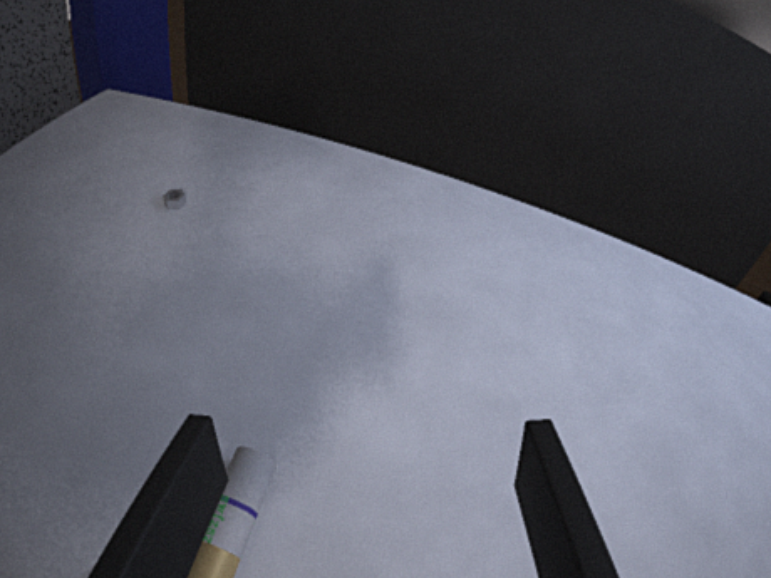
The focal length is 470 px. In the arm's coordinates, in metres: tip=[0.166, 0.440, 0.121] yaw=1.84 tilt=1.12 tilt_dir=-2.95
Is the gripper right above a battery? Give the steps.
Battery: pixel (232, 523)
Spot straight below the gripper: (341, 552)
Error right in the image ≈ -0.048 m
Error up in the image ≈ 0.003 m
Image right, in the arm's axes = (cos(yaw), sin(yaw)) = (cos(1.84), sin(1.84)) = (-0.266, 0.964)
Image up, in the arm's axes = (-sin(yaw), cos(yaw)) = (-0.964, -0.266)
Move = error right · image right + error up · image up = -0.048 · (-0.266, 0.964) + 0.003 · (-0.964, -0.266) = (0.010, -0.047) m
New position = tip + move = (0.166, 0.440) + (0.010, -0.047) = (0.176, 0.393) m
Distance to move = √(0.010² + (-0.047)²) = 0.048 m
Lined up (within 0.02 m)? 0.048 ≥ 0.02, so no
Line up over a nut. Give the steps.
Nut: pixel (175, 198)
Spot straight below the gripper: (341, 552)
Error right in the image ≈ -0.156 m
Error up in the image ≈ 0.241 m
Image right, in the arm's axes = (cos(yaw), sin(yaw)) = (cos(1.84), sin(1.84)) = (-0.266, 0.964)
Image up, in the arm's axes = (-sin(yaw), cos(yaw)) = (-0.964, -0.266)
Move = error right · image right + error up · image up = -0.156 · (-0.266, 0.964) + 0.241 · (-0.964, -0.266) = (-0.191, -0.214) m
New position = tip + move = (0.166, 0.440) + (-0.191, -0.214) = (-0.025, 0.226) m
Distance to move = √((-0.191)² + (-0.214)²) = 0.287 m
Lined up to begin with (within 0.02 m)? 0.287 ≥ 0.02, so no
